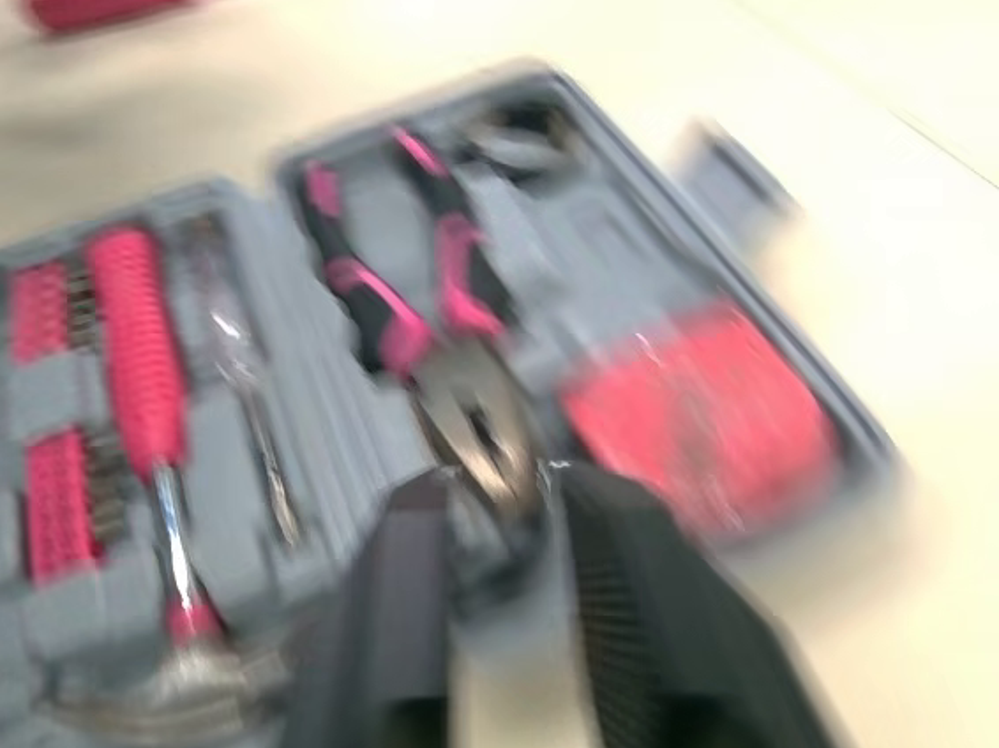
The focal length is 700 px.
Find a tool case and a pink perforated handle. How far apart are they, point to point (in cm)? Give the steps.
Tool case: pixel (608, 251), depth: about 22.3 cm
Pink perforated handle: pixel (142, 364), depth: about 21.3 cm
Difference across the image: about 15.0 cm
Depth difference = 22.3 - 21.3 = 1.0 cm
Distance = sqrt(difference across the image^2 + depth difference^2) = sqrt(15.0^2 + 1.0^2) = 15.0 cm
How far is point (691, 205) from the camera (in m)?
0.214
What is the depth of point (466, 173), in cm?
24.7
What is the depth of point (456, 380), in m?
0.195
